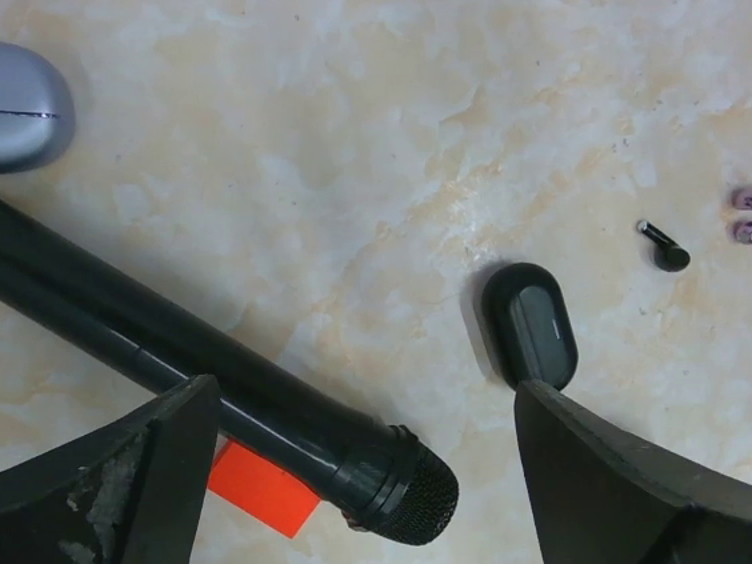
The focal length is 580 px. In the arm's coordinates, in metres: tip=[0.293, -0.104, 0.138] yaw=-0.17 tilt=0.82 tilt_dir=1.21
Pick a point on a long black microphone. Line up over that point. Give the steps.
Long black microphone: at (359, 459)
Spot straight below the gripper: (311, 342)
Error right in the image ≈ 0.016 m
Error up in the image ≈ -0.045 m
Image right, in the arm's axes = (cos(yaw), sin(yaw)) = (cos(-0.17), sin(-0.17)) = (0.986, -0.169)
Image up, in the arm's axes = (-sin(yaw), cos(yaw)) = (0.169, 0.986)
Move = error right * image right + error up * image up = 0.016 * (0.986, -0.169) + (-0.045) * (0.169, 0.986) = (0.008, -0.047) m
New position = tip + move = (0.293, -0.104) + (0.008, -0.047) = (0.301, -0.151) m
Distance to move = sqrt(0.008^2 + (-0.047)^2) = 0.048 m
Already lined up (within 0.02 m)? 0.048 >= 0.02, so no
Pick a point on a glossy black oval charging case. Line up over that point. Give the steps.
Glossy black oval charging case: at (524, 303)
Spot straight below the gripper: (311, 342)
Error right in the image ≈ 0.096 m
Error up in the image ≈ 0.019 m
Image right, in the arm's axes = (cos(yaw), sin(yaw)) = (cos(-0.17), sin(-0.17)) = (0.986, -0.169)
Image up, in the arm's axes = (-sin(yaw), cos(yaw)) = (0.169, 0.986)
Move = error right * image right + error up * image up = 0.096 * (0.986, -0.169) + 0.019 * (0.169, 0.986) = (0.098, 0.003) m
New position = tip + move = (0.293, -0.104) + (0.098, 0.003) = (0.391, -0.101) m
Distance to move = sqrt(0.098^2 + 0.003^2) = 0.098 m
Already lined up (within 0.02 m)? 0.098 >= 0.02, so no
